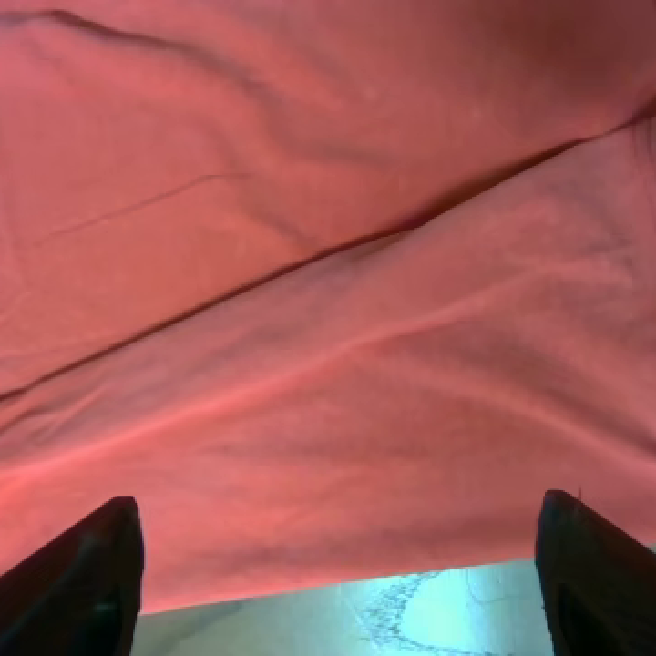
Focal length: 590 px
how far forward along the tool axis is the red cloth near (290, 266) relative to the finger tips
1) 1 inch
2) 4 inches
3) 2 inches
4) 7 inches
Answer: 4
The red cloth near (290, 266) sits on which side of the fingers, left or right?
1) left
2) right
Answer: 1
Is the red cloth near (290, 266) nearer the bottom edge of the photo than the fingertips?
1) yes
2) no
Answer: 2
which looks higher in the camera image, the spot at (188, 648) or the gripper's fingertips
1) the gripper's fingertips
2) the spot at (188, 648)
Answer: 1
